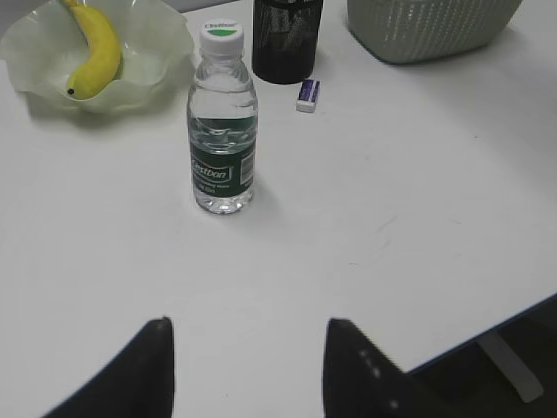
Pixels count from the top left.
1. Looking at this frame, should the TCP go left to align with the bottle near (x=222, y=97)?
yes
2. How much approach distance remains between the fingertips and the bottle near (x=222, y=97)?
266 mm
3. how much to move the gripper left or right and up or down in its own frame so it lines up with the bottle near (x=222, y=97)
15 mm to the left and 32 mm up
